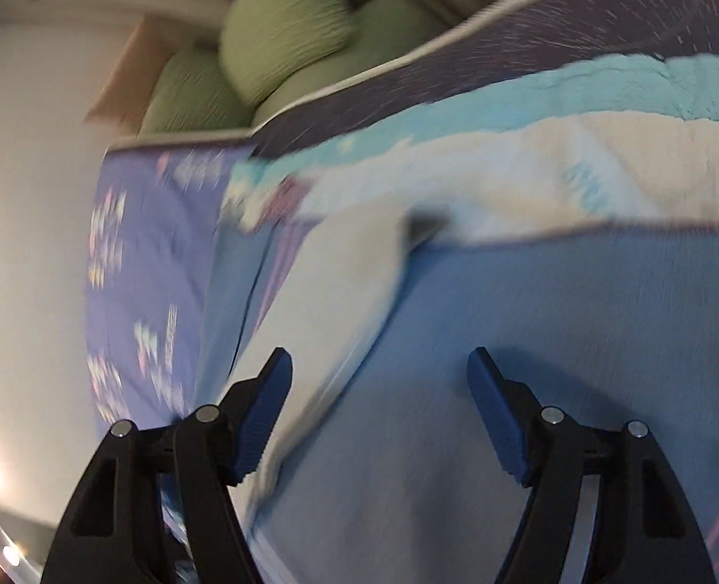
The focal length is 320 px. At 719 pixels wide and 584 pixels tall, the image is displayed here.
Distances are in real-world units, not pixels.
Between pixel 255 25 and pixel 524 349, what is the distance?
77.0 centimetres

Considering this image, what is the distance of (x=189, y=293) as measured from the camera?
0.726 metres

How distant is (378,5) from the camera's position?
0.454 meters

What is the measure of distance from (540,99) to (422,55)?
0.747 feet

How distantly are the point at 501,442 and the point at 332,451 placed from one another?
0.374 feet

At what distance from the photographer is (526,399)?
0.269 feet

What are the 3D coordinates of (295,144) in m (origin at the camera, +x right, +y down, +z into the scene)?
(-0.098, -0.215, 0.427)

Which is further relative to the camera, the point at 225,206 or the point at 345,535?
the point at 225,206

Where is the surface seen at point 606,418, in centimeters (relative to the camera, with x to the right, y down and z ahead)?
(8.0, 4.4, 7.5)

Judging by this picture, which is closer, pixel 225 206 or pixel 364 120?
pixel 364 120

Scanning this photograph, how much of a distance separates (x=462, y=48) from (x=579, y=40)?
137 millimetres

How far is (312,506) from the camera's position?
0.158 meters

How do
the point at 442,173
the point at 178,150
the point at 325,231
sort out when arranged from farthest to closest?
the point at 178,150
the point at 325,231
the point at 442,173

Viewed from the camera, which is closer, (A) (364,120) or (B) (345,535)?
(B) (345,535)

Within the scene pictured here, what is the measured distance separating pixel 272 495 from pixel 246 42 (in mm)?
850

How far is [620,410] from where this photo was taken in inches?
2.84

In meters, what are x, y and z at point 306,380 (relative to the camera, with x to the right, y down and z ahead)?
(-0.033, 0.056, 0.192)

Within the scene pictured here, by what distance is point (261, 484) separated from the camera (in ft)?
0.612

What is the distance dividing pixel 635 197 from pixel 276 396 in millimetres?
154

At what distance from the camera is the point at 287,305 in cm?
23.9

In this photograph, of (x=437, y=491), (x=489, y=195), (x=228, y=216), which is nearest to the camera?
(x=437, y=491)

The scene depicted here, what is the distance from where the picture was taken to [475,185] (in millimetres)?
155

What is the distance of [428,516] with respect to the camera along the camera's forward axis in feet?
0.367
